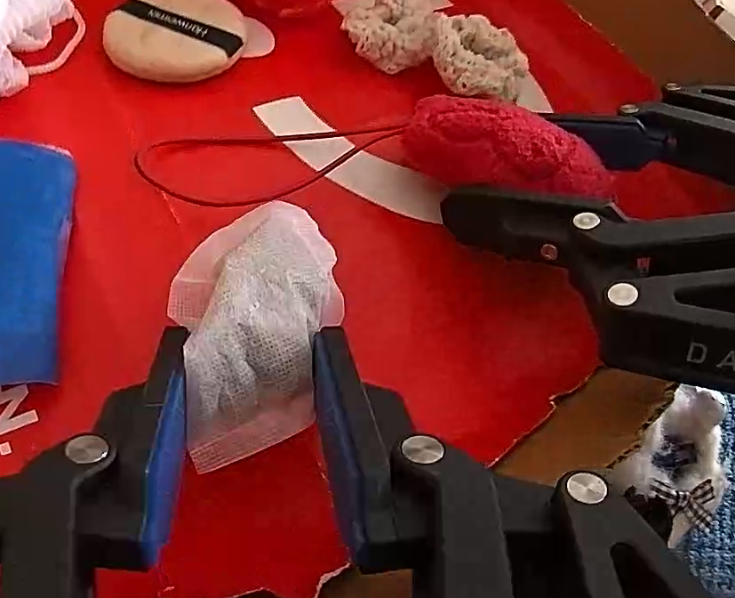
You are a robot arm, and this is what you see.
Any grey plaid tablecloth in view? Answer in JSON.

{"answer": false}

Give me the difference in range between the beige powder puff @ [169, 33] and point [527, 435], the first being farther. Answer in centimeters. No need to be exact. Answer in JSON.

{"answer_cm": 3}

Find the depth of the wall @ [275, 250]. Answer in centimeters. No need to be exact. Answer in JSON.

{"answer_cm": null}

